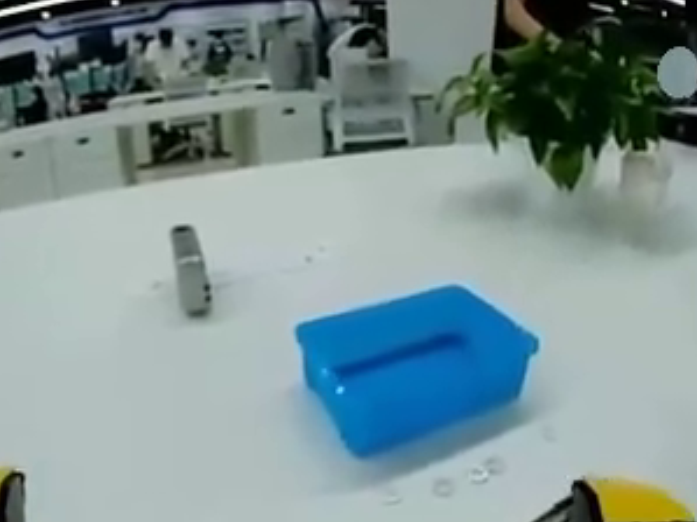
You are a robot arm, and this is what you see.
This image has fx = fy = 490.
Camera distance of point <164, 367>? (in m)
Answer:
0.431 meters
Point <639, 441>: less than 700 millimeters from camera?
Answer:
Yes
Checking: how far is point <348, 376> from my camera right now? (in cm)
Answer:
41.8 centimeters
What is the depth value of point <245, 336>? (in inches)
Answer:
19.0 inches
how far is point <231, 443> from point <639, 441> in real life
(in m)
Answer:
0.319 meters
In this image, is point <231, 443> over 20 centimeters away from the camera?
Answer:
Yes
